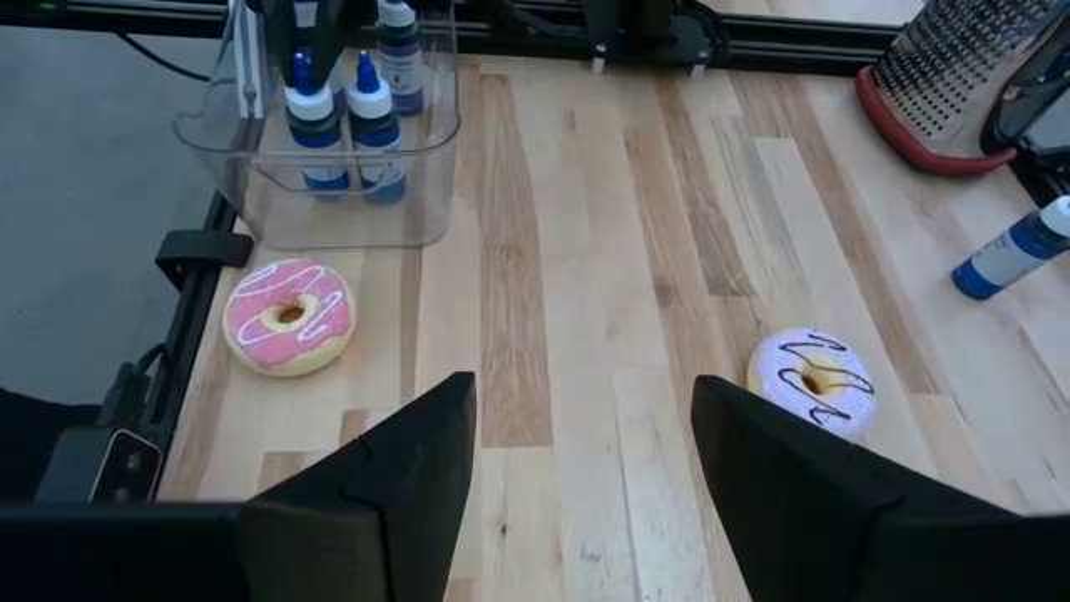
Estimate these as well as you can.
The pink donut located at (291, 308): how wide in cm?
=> 8.0 cm
